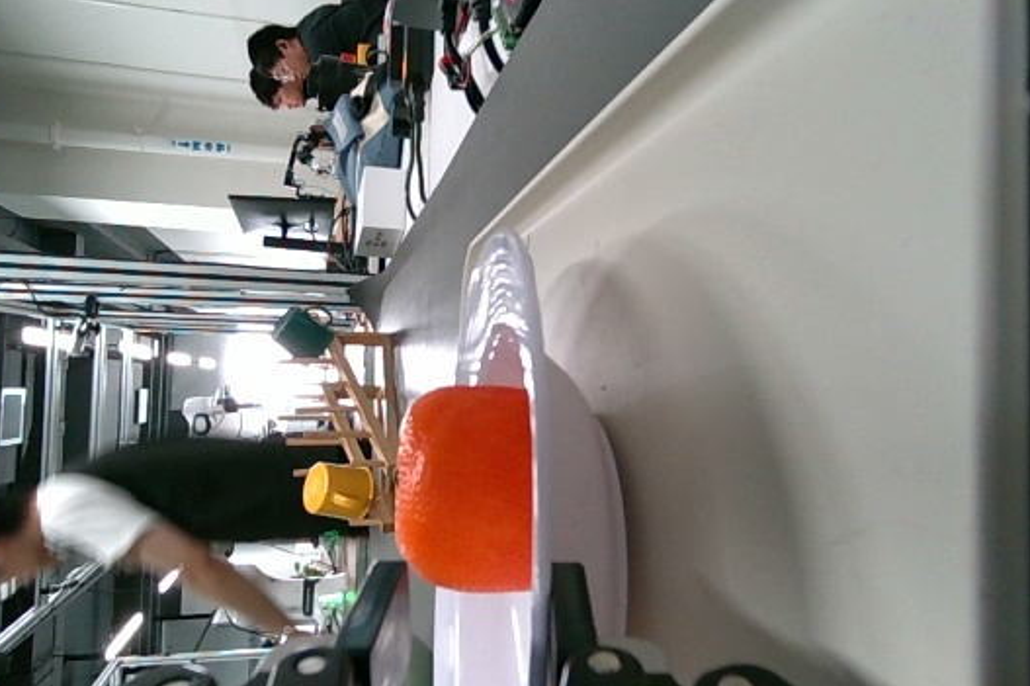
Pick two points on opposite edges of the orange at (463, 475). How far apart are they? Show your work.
Real span ≈ 5.3 cm
Edge pixels: (463, 387), (463, 589)
Apparent span = 589 − 387 = 202 px
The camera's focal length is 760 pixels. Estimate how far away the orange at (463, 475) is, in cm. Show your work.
Depth = focal length × real span / apparent span = 760 × 5.3 / 202 = 19.9 cm
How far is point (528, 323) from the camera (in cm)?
18.5
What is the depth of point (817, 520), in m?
0.132
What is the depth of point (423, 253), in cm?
81.3
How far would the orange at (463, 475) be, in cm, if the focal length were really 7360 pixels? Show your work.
Depth = focal length × real span / apparent span = 7360 × 5.3 / 202 = 193.1 cm
